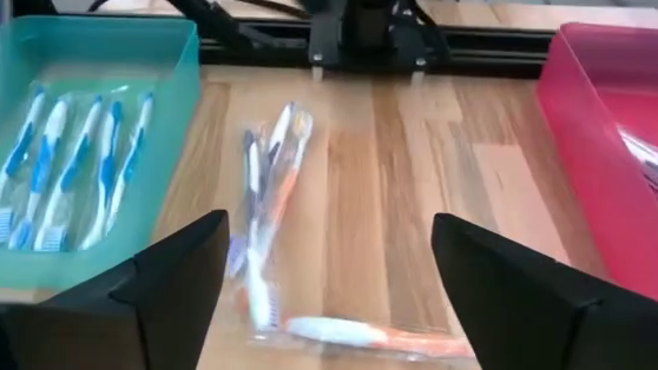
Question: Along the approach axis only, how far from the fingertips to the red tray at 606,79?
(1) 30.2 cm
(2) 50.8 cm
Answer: (1) 30.2 cm

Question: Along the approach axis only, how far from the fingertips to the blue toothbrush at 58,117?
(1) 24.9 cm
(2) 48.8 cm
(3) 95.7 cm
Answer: (1) 24.9 cm

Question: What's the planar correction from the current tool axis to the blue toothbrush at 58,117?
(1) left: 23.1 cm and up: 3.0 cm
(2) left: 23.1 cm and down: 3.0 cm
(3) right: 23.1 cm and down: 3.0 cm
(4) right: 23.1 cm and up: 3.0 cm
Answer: (2) left: 23.1 cm and down: 3.0 cm

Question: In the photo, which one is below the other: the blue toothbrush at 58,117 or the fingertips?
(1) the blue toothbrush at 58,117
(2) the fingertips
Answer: (2) the fingertips

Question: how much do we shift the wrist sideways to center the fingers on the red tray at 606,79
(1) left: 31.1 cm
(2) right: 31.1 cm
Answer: (2) right: 31.1 cm

